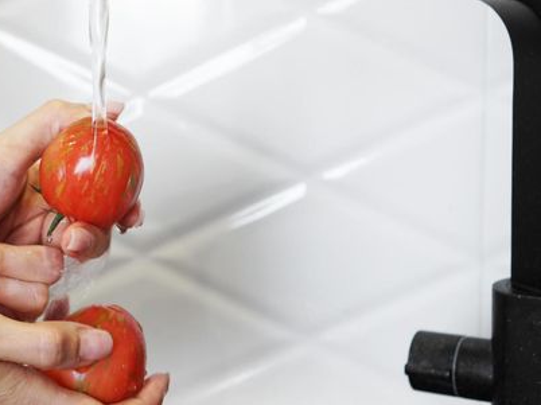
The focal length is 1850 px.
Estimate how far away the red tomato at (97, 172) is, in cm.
86.4
